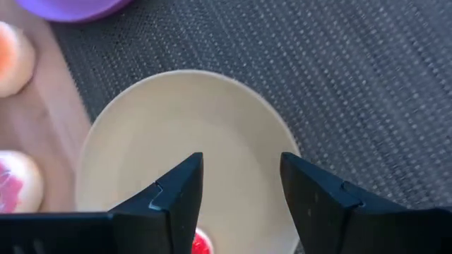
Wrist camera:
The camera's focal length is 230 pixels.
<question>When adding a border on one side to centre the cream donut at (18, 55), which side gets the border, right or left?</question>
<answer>Left</answer>
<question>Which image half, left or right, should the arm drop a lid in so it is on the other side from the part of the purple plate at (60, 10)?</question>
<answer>Right</answer>
